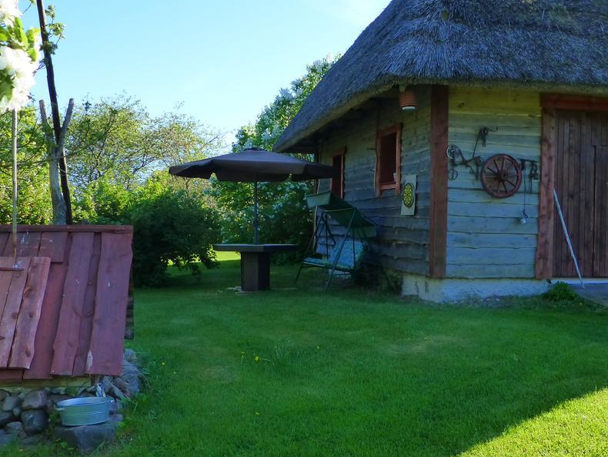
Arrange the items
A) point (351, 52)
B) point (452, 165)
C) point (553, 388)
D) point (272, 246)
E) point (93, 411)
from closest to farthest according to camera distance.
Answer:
point (93, 411), point (553, 388), point (452, 165), point (272, 246), point (351, 52)

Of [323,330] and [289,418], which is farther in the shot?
[323,330]

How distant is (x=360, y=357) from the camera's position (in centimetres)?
497

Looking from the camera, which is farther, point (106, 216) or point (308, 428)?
point (106, 216)

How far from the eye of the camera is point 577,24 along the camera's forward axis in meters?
7.86

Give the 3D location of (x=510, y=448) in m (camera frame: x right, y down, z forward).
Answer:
(1.01, 1.07, 3.16)

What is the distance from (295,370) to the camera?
4.69 meters

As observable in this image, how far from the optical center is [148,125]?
3080 cm

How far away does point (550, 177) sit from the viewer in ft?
25.4

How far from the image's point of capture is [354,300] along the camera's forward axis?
804cm

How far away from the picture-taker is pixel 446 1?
7.73 metres

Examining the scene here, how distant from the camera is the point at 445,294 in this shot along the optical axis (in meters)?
7.54

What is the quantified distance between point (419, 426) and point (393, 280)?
214 inches

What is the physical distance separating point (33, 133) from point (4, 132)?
0.75m

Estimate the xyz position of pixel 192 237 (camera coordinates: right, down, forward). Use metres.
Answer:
(-1.86, 0.15, 10.56)

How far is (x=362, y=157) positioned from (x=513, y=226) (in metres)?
3.56

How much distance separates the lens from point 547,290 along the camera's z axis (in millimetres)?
7638

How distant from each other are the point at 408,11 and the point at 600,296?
14.3ft

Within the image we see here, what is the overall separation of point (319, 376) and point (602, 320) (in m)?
3.30

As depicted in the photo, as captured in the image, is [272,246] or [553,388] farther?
[272,246]

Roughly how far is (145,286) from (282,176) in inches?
114

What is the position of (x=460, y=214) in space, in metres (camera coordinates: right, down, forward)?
(1.85, -0.17, 7.56)

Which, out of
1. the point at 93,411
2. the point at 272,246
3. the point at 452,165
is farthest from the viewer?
the point at 272,246
